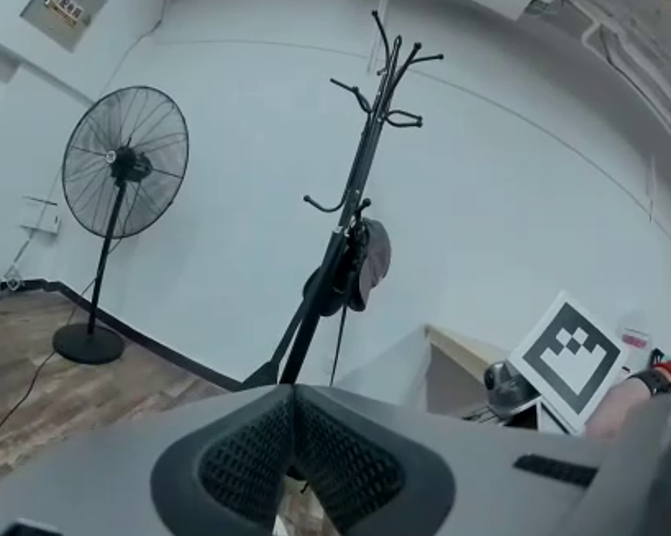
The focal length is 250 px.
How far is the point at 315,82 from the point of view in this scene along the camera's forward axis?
56.05 inches

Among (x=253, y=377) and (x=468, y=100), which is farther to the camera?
(x=468, y=100)

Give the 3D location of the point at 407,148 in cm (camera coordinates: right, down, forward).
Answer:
(45.3, -72.2, 143.6)

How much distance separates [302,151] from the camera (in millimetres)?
1419

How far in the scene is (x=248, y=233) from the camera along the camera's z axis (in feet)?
4.615

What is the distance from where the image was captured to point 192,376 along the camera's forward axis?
4.450 feet

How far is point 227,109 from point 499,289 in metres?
2.109

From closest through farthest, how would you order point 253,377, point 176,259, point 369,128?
point 253,377 < point 369,128 < point 176,259

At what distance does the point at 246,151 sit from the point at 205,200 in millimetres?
408

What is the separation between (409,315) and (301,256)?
710 millimetres

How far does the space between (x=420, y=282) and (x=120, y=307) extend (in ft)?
6.649

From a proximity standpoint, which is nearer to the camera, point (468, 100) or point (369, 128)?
point (369, 128)

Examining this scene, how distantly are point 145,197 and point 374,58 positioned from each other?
1.740 metres

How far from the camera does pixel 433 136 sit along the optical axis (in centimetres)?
144.1

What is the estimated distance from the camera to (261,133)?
141.4 centimetres

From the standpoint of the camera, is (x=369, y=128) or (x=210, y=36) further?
(x=210, y=36)

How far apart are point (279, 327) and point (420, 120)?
122.9cm

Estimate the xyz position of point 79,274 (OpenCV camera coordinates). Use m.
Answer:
(-2.031, 0.063, 1.386)

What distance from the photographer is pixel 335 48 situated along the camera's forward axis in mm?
1425

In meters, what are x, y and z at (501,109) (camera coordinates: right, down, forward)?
(1.198, -1.091, 1.456)

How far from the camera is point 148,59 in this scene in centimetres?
139.4

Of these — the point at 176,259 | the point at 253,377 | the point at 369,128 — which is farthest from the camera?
the point at 176,259

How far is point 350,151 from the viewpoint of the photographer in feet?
4.674
